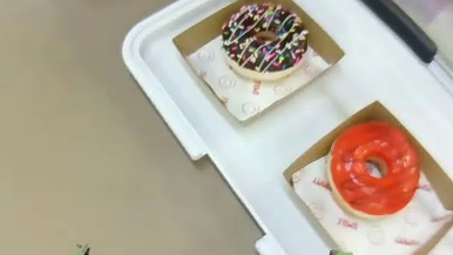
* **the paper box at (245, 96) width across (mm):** 139
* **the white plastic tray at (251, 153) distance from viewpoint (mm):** 425
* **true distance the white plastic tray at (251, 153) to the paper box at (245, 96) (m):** 0.062
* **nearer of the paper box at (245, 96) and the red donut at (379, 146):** red donut
